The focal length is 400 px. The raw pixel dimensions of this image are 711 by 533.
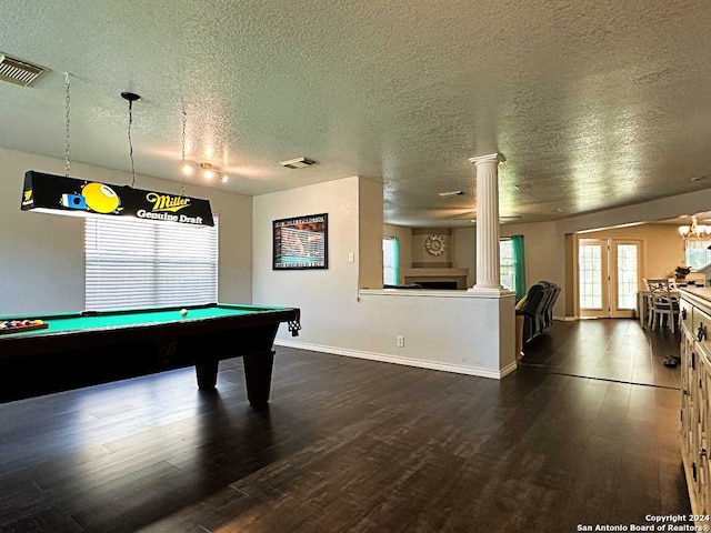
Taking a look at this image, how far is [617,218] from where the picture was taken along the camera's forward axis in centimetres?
789

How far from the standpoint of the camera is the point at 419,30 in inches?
83.7

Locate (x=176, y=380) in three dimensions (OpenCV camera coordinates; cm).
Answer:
(-190, 120, 426)

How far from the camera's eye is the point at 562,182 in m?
5.69

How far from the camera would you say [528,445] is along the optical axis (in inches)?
102

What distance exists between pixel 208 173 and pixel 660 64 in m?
4.11

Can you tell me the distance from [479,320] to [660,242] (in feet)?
26.4

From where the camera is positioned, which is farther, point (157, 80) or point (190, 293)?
point (190, 293)

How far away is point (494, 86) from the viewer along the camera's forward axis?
2770 millimetres

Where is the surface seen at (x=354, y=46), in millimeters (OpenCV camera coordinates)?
(-3, -1244, 2273)

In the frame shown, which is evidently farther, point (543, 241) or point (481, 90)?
point (543, 241)

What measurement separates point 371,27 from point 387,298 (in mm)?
3468

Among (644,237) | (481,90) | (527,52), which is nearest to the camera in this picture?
(527,52)

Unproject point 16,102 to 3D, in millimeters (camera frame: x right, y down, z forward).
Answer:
(-2545, -1229, 3023)

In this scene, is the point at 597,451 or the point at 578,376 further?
the point at 578,376

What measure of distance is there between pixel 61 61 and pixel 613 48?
3.22 metres

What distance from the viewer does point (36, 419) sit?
122 inches

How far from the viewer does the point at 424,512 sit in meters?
1.88

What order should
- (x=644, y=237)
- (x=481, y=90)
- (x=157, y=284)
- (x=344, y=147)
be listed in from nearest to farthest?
(x=481, y=90), (x=344, y=147), (x=157, y=284), (x=644, y=237)

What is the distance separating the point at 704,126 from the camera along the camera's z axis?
351 cm

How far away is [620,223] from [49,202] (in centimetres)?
883

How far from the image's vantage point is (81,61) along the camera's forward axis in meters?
2.43

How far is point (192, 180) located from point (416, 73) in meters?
3.96
